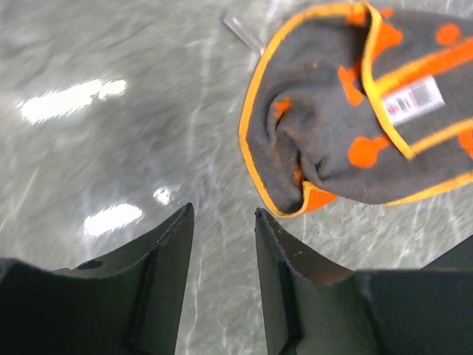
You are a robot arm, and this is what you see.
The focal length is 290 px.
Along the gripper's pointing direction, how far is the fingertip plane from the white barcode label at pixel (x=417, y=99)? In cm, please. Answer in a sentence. The forward offset of the white barcode label at pixel (x=417, y=99) from the gripper's fingertips along the tool axis is 16.0 cm.
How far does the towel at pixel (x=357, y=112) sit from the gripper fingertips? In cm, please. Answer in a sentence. Measured at the fingertips, my distance to the towel at pixel (x=357, y=112) is 21.0 cm.
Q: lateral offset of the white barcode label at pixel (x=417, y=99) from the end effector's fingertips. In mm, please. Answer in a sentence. Seen from the wrist camera, the white barcode label at pixel (x=417, y=99) is offset from the fingertips by 183 mm right.
